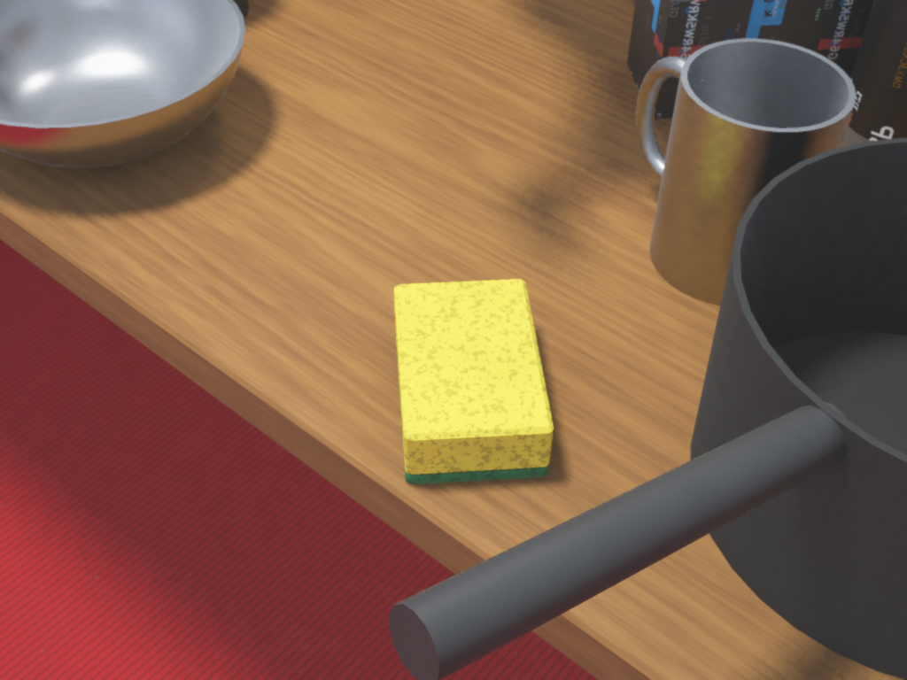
In this image, is the sponge near x=470, y=382 over 89 centimeters away from the camera? Yes or no?
no
how far past point x=780, y=429 is point x=623, y=582, depth-wise
A rough figure will do.
10 centimeters
What's the depth to the mug near x=729, y=149? A rough figure will do.
51 centimeters
